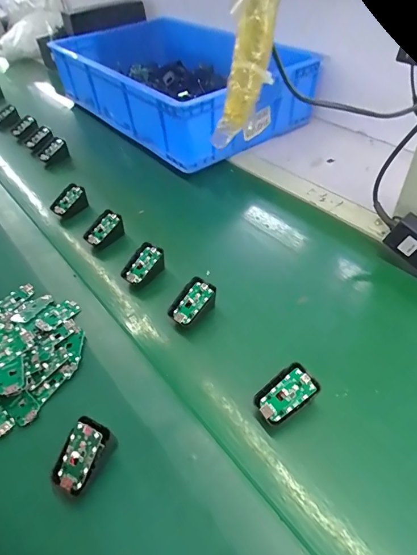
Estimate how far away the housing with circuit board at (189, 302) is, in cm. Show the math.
Edge pixels: (209, 283), (178, 325)
Actual size ~ 7.3 cm
Size in pixels = sqrt((209 - 178)**2 + (325 - 283)**2) = 52 px
Focal length ~ 370 px
Depth = focal length * actual size / size in pixels = 370 * 7.3 / 52 = 51.9 cm
